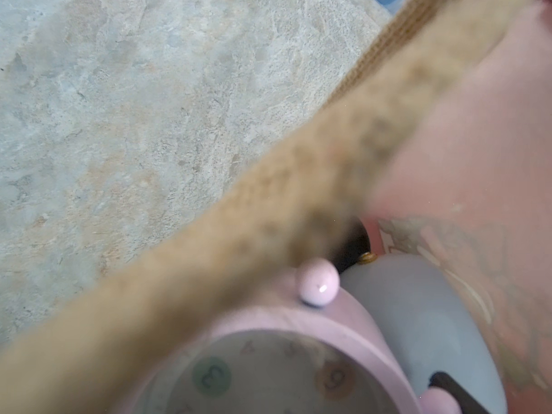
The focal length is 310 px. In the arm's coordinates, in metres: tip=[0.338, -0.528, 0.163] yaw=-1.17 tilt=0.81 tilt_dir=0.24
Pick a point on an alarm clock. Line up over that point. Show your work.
Alarm clock: pixel (238, 412)
Where the gripper would land: (292, 383)
Offset right in the image ≈ -0.016 m
Offset up in the image ≈ -0.003 m
Image right, in the arm's axes = (cos(yaw), sin(yaw)) = (cos(-1.17), sin(-1.17)) = (0.390, -0.921)
Image up, in the arm's axes = (-sin(yaw), cos(yaw)) = (0.921, 0.390)
Move = offset right × image right + offset up × image up = -0.016 × (0.390, -0.921) + (-0.003) × (0.921, 0.390) = (-0.009, 0.014) m
Goal = tip + move = (0.338, -0.528) + (-0.009, 0.014) = (0.329, -0.514) m
Distance to move = √((-0.009)² + 0.014²) = 0.017 m
Lined up before the move (within 0.02 m)? 0.017 < 0.02, so yes
